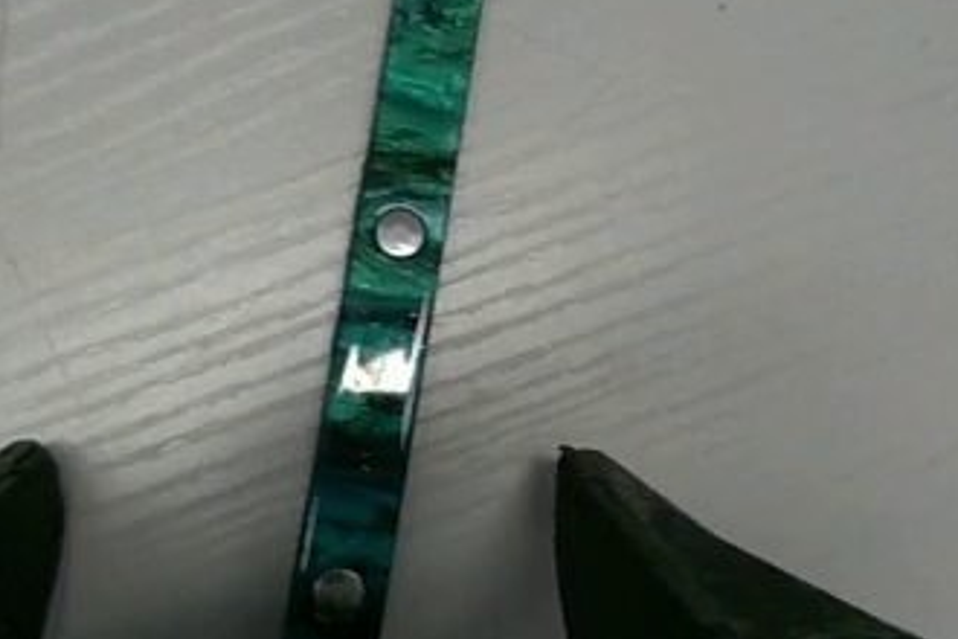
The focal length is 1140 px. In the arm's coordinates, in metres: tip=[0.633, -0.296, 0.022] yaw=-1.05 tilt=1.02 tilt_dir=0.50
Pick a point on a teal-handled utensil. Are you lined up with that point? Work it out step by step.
Teal-handled utensil: pixel (396, 262)
Going straight down, the gripper lands at: (303, 473)
Error right in the picture ≈ 0.012 m
Error up in the picture ≈ 0.027 m
Picture right, in the arm's axes = (cos(yaw), sin(yaw)) = (cos(-1.05), sin(-1.05)) = (0.498, -0.867)
Picture up, in the arm's axes = (-sin(yaw), cos(yaw)) = (0.867, 0.498)
Move = error right · picture right + error up · picture up = 0.012 · (0.498, -0.867) + 0.027 · (0.867, 0.498) = (0.029, 0.003) m
New position = tip + move = (0.633, -0.296) + (0.029, 0.003) = (0.662, -0.293) m
Length of the move = √(0.029² + 0.003²) = 0.029 m
Lined up (within 0.02 m)? 0.029 ≥ 0.02, so no
